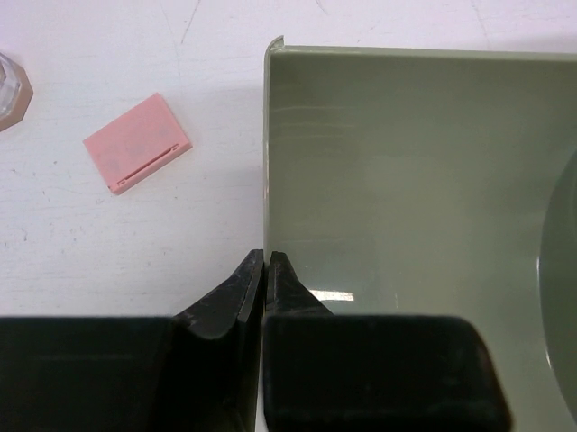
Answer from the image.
Q1. Please report the distance between the lens and point [260, 78].
A. 6 inches
B. 11 inches
A1. B

Q2. More than 10 inches between the camera and point [406, 136]?
A. No
B. Yes
A2. A

Q3. Report the point-to-point distance between point [398, 70] and point [62, 112].
A. 27 inches
B. 17 inches
C. 42 inches
D. 11 inches
A3. D

Q4. Between point [23, 161] and point [352, 118], what's the distance?
A. 7 inches
B. 18 inches
C. 11 inches
D. 4 inches
A4. C

Q5. Estimate the camera's range to point [352, 118].
A. 7 inches
B. 4 inches
A5. A

Q6. Tell me if point [423, 274] is farther away than point [23, 161].
A. No
B. Yes
A6. A

Q7. Which one's further back, point [398, 70] or point [62, 112]?
A. point [62, 112]
B. point [398, 70]
A7. A

